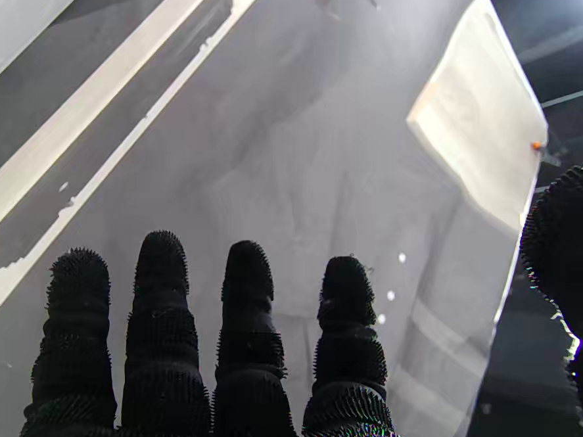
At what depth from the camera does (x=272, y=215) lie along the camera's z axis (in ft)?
2.06

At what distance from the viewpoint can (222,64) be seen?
1.920 ft

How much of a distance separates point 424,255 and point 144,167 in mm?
661

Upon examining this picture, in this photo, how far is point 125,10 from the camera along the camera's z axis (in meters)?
0.48

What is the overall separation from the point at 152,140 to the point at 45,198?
16.5cm

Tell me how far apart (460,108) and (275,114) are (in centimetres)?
59.1

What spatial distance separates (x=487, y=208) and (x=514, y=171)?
0.20m

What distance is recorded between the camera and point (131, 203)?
48.0 centimetres

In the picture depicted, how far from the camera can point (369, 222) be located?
30.42 inches

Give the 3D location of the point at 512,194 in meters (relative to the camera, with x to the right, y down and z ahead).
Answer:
(0.634, -0.068, 1.134)

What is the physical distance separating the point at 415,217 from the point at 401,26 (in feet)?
1.46

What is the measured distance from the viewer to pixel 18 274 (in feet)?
1.29

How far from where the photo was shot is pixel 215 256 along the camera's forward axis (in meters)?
0.56

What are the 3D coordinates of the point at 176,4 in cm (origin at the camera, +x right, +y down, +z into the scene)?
(-17.7, -32.8, 53.5)

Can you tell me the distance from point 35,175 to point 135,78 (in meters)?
0.19

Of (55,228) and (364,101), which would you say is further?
(364,101)

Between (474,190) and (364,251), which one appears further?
(474,190)

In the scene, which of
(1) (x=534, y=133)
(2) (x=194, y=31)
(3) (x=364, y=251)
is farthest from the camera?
(1) (x=534, y=133)

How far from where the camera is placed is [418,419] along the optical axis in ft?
2.72

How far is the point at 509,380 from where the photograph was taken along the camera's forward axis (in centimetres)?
167.6

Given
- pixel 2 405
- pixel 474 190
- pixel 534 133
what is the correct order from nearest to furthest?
pixel 2 405 < pixel 474 190 < pixel 534 133

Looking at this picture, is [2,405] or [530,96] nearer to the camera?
[2,405]

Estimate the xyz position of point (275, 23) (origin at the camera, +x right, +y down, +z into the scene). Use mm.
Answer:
(-32, -354, 657)
